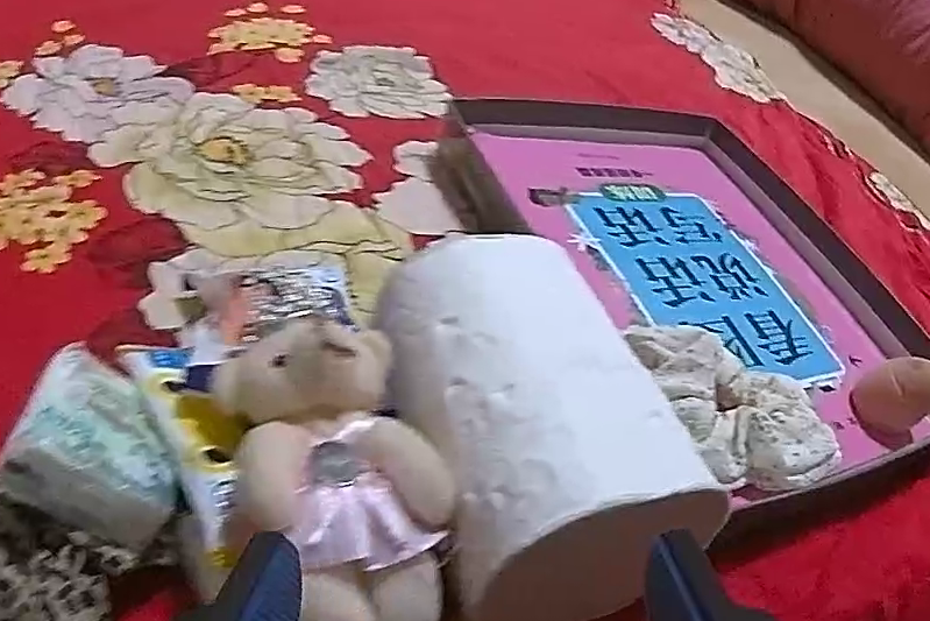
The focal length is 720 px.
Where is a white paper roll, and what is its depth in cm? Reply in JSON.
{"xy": [573, 461], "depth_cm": 19.7}
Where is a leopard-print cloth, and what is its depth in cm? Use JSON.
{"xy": [29, 583], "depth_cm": 17.6}
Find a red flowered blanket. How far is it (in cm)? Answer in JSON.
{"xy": [62, 141], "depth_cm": 38.5}
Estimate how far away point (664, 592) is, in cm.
10.6
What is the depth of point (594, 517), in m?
0.190
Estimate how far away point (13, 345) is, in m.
0.269
